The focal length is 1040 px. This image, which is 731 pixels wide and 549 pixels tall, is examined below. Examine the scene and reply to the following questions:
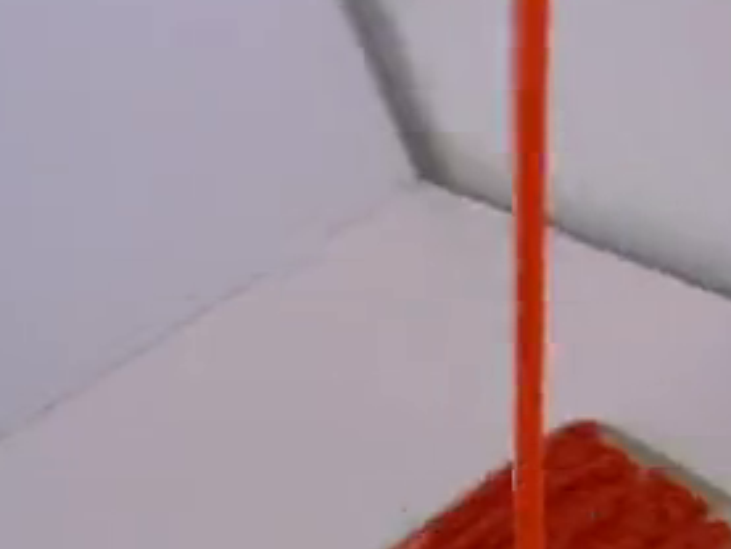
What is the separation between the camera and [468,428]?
60.6cm

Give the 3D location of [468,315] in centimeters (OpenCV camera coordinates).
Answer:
(7.2, 2.9, 71.9)

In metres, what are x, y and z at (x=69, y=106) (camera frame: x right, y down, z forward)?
(-0.212, -0.119, 0.819)

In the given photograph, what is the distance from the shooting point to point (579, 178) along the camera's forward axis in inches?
29.74

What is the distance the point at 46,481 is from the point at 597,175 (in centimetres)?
44.3

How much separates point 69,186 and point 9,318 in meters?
0.11

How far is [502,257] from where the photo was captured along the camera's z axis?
77.2 cm

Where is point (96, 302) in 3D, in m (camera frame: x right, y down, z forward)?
(-0.207, 0.024, 0.855)

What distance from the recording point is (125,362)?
874 mm

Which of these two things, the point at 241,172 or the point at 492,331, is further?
the point at 241,172

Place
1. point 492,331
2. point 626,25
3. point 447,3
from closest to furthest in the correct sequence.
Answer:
point 626,25 < point 492,331 < point 447,3

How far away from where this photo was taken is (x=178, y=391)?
31.17 inches

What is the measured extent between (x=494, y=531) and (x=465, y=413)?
0.12 meters

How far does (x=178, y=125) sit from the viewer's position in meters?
0.85

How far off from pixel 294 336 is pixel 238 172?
163 mm

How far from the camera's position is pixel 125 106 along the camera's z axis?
835 millimetres

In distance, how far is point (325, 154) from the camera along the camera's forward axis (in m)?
0.91

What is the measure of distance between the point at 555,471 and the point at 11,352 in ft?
1.57

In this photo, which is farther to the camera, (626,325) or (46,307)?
(46,307)

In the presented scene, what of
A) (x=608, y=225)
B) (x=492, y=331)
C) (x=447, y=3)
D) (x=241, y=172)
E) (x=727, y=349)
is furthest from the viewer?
(x=241, y=172)

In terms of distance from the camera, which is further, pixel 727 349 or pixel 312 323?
pixel 312 323

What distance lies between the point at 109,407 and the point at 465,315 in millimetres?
287

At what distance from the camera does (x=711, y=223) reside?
0.63m
